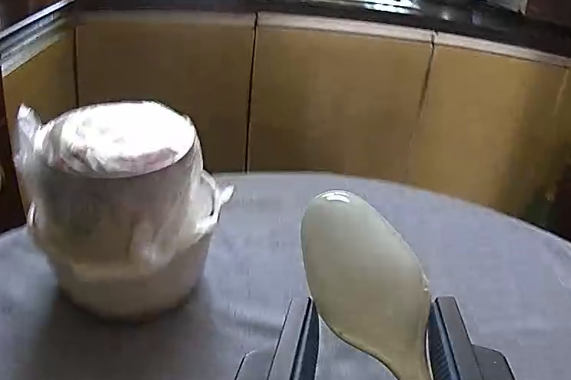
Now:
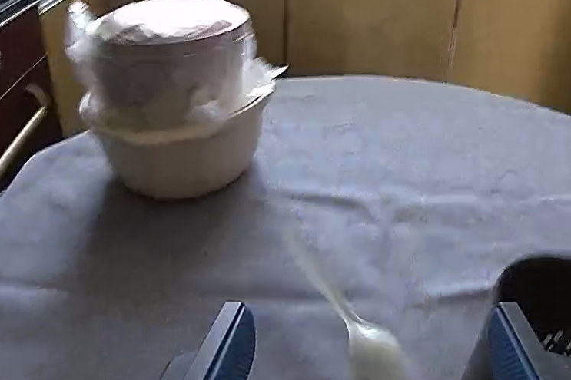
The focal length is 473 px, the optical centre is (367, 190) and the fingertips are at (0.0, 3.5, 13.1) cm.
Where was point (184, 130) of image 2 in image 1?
[125, 266]
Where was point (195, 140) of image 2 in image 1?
[135, 277]
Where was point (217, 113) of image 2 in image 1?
[157, 256]
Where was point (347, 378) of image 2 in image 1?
out of view
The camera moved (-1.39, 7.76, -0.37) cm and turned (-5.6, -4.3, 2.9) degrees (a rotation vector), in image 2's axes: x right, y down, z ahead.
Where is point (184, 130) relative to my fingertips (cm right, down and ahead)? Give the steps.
Match in image 1: (125, 266)
Lens distortion: too large to triangulate
Estimated depth ≈ 34.0 cm
Right of the camera ≈ -14.0 cm
Down from the camera ≈ -4.6 cm
From the fingertips = (right, down, depth) − fingertips = (-14.0, -4.6, 34.0) − (0.0, 3.5, 13.1) = (-14.0, -8.1, 20.9) cm
Between the fingers? no
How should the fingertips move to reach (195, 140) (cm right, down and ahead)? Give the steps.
Match in image 1: (135, 277)
Lens distortion: too large to triangulate
Estimated depth ≈ 34.6 cm
Right of the camera ≈ -13.3 cm
Down from the camera ≈ -3.9 cm
From the fingertips = (right, down, depth) − fingertips = (-13.3, -3.9, 34.6) − (0.0, 3.5, 13.1) = (-13.3, -7.4, 21.5) cm
Between the fingers? no
